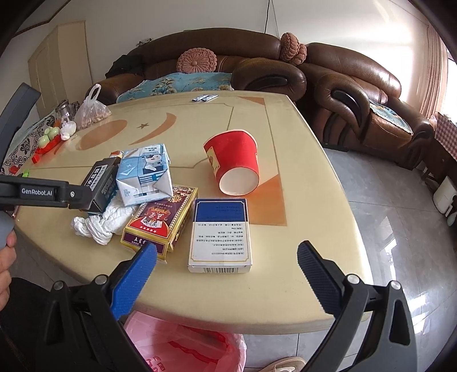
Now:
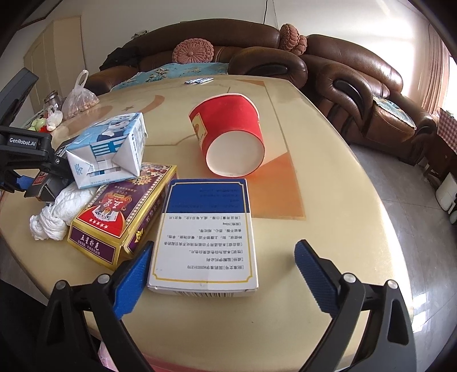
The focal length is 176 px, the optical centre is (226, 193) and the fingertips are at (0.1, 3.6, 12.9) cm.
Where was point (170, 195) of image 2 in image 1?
[197, 210]
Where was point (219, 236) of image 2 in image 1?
[229, 235]
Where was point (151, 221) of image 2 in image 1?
[183, 226]
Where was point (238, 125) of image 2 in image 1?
[242, 162]
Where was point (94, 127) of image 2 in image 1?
[132, 159]
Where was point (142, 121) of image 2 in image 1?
[166, 151]
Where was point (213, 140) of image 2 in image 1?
[224, 173]
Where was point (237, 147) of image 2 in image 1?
[240, 176]
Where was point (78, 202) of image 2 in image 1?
[123, 214]
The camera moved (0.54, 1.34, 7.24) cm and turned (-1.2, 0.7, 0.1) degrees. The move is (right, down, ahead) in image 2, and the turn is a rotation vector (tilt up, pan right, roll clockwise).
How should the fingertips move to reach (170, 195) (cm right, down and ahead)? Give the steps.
In image 1: (197, 210)
Lens distortion: small
Without the rotation = (197, 210) rotated by (1.2, -0.7, -0.1) degrees = (195, 206)
Parallax in x = 195 - 170 = 25 px
Pixels from centre = 195 - 226 = -31 px
Depth = (focal length * move right - pixels from centre * move ahead) / parallax = (176 * 0.54 - (-31) * 7.24) / 25 = (95.04 - (-224.44)) / 25 = 319.48 / 25 = 12.8 cm
Right of the camera = (x - centre x) * depth / focal length = (170 - 226) * 12.8 / 176 = -4.1 cm
Down from the camera = (y - centre y) * depth / focal length = (195 - 193) * 12.8 / 176 = 0.1 cm
Offset = (right, down, depth) - fingertips = (-4.1, 0.1, 12.8) - (0.1, 3.6, 12.9) = (-4.2, -3.5, -0.1) cm
If I closed now, would that point be between the fingertips? no
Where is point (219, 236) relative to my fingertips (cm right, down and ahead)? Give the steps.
In image 1: (229, 235)
Lens distortion: small
Without the rotation = (229, 235) rotated by (1.2, -0.7, -0.1) degrees = (227, 231)
Parallax in x = 227 - 219 = 8 px, too small to triangulate
Depth by eye ~ 10.2 cm
Right of the camera = (x - centre x) * depth / focal length = (219 - 226) * 10.2 / 176 = -0.4 cm
Down from the camera = (y - centre y) * depth / focal length = (236 - 193) * 10.2 / 176 = 2.5 cm
Offset = (right, down, depth) - fingertips = (-0.4, 2.5, 10.2) - (0.1, 3.6, 12.9) = (-0.5, -1.1, -2.7) cm
If I closed now, would that point be between the fingertips? maybe
